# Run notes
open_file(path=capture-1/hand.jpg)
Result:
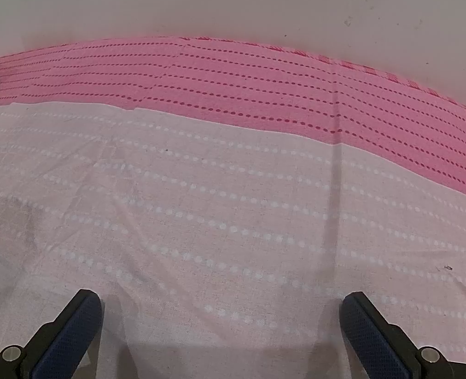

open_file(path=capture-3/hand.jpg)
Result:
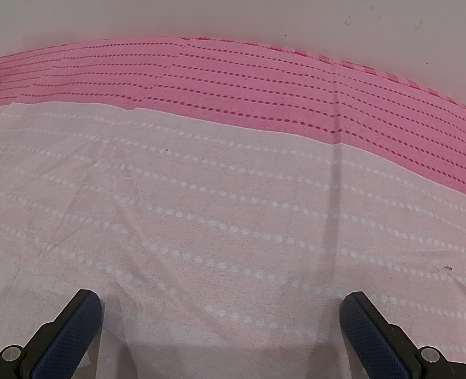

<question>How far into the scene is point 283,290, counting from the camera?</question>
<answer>11.3 centimetres</answer>
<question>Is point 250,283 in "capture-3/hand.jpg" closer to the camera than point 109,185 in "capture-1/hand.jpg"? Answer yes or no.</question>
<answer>yes</answer>
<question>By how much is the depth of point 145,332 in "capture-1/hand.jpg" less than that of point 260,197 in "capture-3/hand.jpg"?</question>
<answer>4.8 centimetres</answer>
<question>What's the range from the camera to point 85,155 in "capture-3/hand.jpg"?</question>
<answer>16.3 centimetres</answer>
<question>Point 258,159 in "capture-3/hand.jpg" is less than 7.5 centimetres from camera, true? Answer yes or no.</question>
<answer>no</answer>
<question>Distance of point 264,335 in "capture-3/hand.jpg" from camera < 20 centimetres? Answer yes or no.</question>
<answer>yes</answer>
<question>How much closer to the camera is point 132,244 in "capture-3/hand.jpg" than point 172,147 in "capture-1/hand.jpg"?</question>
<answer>4.5 centimetres</answer>
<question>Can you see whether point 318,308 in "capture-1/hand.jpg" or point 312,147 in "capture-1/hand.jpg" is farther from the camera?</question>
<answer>point 312,147 in "capture-1/hand.jpg"</answer>
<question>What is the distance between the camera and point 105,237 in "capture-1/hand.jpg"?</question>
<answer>12.6 centimetres</answer>
